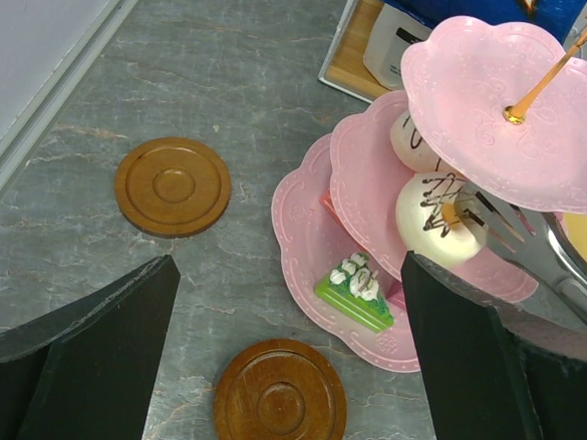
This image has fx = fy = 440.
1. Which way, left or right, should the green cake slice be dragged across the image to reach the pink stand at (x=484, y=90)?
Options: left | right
right
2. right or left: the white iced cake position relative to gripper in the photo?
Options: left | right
right
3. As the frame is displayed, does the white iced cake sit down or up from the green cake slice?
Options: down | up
up
